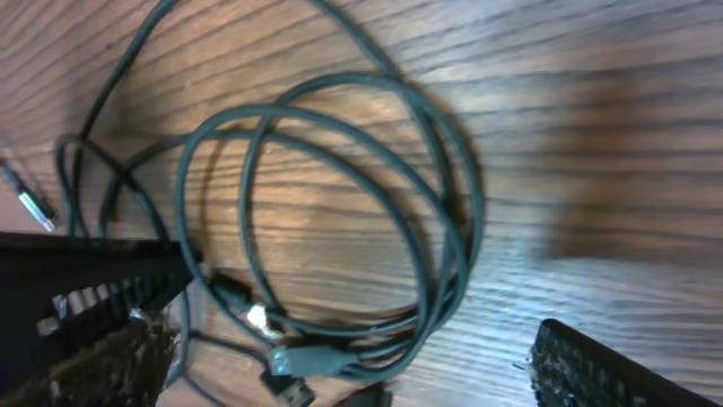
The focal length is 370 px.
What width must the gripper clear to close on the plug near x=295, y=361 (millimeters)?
13 millimeters
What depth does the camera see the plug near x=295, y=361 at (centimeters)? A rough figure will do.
16 centimeters
